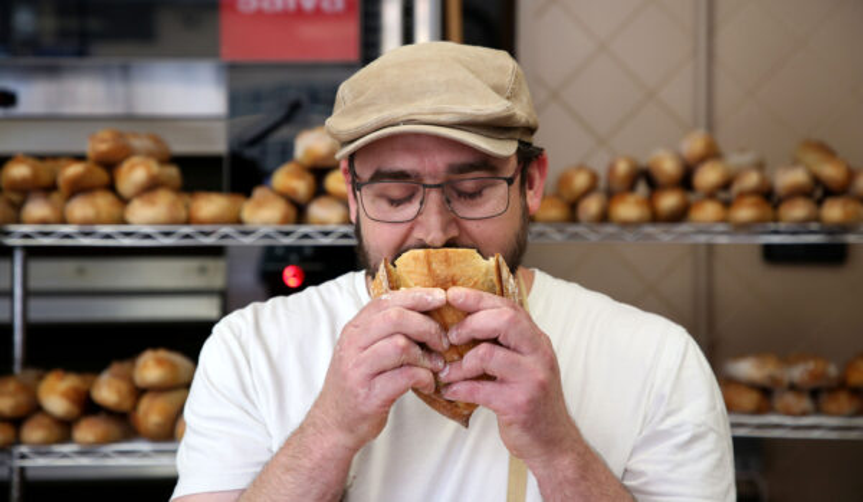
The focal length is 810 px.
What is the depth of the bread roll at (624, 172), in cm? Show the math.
Endpoints: (623, 156), (623, 192)
Physical span: about 9.9 cm
Apparent span = 192 - 156 = 36 px
Depth = focal length * physical span / apparent span = 810 * 9.9 / 36 = 222.8 cm
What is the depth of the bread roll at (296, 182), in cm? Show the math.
Endpoints: (272, 173), (314, 196)
Physical span: about 12.3 cm
Apparent span = sqrt((314 - 272)^2 + (196 - 173)^2) = 48 px
Depth = focal length * physical span / apparent span = 810 * 12.3 / 48 = 207.6 cm
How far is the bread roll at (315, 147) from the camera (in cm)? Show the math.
Endpoints: (293, 147), (338, 147)
Physical span: about 11.8 cm
Apparent span = 338 - 293 = 45 px
Depth = focal length * physical span / apparent span = 810 * 11.8 / 45 = 212.4 cm
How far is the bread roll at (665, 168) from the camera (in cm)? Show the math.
Endpoints: (646, 168), (685, 168)
Physical span: about 10.5 cm
Apparent span = 685 - 646 = 39 px
Depth = focal length * physical span / apparent span = 810 * 10.5 / 39 = 218.1 cm
